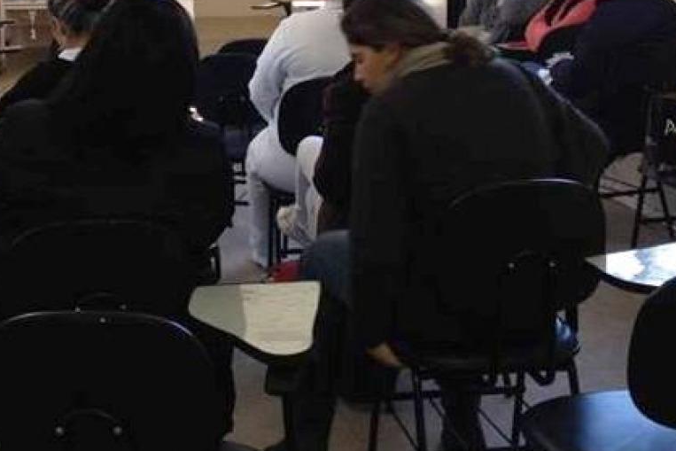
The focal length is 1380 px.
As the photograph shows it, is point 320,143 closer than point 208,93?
Yes

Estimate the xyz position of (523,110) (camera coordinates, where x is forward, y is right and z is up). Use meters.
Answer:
(2.97, 0.40, 0.25)

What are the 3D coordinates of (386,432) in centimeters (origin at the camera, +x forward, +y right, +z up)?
(378, 13, -56)

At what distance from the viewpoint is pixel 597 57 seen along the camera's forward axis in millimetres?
5656

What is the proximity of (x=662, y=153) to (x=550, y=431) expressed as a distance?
295 cm

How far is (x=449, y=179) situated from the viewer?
290 centimetres

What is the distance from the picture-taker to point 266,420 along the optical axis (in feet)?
12.7

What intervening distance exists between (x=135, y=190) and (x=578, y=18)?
416 centimetres

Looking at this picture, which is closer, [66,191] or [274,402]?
[66,191]

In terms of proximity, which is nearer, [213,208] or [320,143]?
[213,208]

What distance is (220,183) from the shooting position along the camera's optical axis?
2.79 m

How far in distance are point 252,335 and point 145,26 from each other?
2.22 ft

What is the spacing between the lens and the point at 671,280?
2183 millimetres

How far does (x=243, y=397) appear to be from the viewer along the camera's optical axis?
4.04 m

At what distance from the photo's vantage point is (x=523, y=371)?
3.01 m

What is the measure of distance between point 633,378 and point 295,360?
1.78ft

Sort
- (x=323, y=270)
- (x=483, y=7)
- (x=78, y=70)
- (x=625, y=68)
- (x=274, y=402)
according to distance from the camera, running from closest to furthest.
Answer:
(x=78, y=70), (x=323, y=270), (x=274, y=402), (x=625, y=68), (x=483, y=7)

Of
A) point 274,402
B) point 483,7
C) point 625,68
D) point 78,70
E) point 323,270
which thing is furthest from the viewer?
point 483,7

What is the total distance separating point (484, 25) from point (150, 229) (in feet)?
18.5

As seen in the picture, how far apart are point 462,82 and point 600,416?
0.76 meters

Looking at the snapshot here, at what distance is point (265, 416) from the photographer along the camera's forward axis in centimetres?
390

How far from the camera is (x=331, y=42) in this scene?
475 centimetres

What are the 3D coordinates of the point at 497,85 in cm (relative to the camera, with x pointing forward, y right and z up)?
(294, 34, 30)
